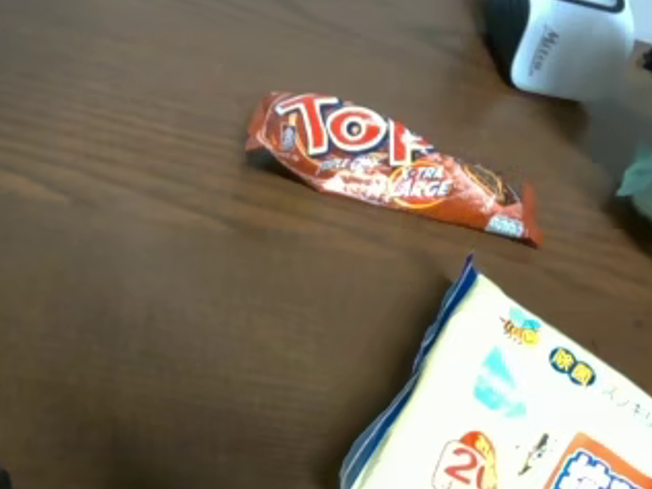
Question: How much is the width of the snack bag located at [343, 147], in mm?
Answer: 38 millimetres

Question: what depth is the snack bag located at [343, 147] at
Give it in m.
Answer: 0.337 metres

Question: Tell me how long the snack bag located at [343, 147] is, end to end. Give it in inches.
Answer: 6.3 inches

